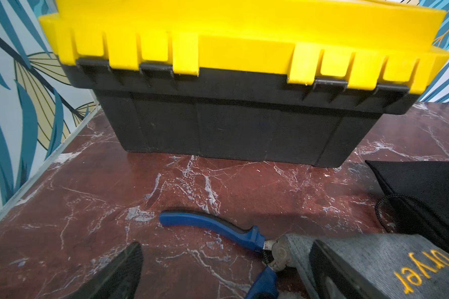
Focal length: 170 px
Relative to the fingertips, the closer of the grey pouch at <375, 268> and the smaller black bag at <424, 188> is the grey pouch.
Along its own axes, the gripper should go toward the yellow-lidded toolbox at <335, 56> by 9 cm right and 9 cm up.
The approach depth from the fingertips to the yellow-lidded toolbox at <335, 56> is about 10 cm.
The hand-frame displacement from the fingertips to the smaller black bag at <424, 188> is 22 cm right, 3 cm down and 9 cm forward.
